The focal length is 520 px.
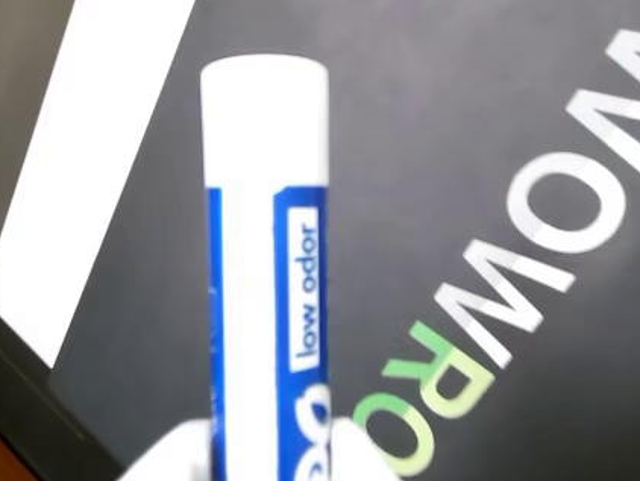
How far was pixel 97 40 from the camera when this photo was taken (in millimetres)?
277

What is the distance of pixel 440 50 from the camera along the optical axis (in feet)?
0.699

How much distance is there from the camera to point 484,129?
0.214 m

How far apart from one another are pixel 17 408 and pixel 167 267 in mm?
1362

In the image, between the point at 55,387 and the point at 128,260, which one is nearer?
the point at 128,260

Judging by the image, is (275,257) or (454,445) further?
(454,445)

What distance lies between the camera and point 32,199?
0.324 m

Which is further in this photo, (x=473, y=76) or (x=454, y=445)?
(x=454, y=445)

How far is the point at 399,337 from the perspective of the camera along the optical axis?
0.818 feet

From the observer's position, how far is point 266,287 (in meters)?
0.089

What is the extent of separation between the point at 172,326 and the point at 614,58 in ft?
0.815

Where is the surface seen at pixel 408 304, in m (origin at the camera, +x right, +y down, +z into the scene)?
(0.040, 0.029, 0.244)

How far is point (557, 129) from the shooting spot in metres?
0.204

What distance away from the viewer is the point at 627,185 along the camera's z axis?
200mm

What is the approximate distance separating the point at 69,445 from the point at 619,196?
4.732 ft

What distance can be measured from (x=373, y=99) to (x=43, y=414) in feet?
4.669

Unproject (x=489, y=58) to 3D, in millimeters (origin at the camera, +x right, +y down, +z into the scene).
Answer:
(67, -72, 207)

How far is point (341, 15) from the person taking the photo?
224 millimetres

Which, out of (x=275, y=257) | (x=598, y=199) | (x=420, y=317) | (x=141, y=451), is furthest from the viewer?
(x=141, y=451)

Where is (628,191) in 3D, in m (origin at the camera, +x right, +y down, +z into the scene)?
(0.113, -0.018, 0.200)

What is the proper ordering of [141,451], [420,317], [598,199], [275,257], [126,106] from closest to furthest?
[275,257] < [598,199] < [420,317] < [126,106] < [141,451]

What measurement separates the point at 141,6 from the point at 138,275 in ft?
0.486

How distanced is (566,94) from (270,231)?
0.159m
